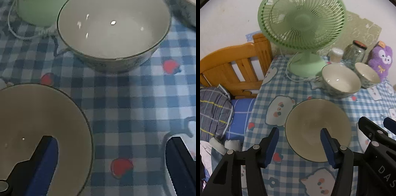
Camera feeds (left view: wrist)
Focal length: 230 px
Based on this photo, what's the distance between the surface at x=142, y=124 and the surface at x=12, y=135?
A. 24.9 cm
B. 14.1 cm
B
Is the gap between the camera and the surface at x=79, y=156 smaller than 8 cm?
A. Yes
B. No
B
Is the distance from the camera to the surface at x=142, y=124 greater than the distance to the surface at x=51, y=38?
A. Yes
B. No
B
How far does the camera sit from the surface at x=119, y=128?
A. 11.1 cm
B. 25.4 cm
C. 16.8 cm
B
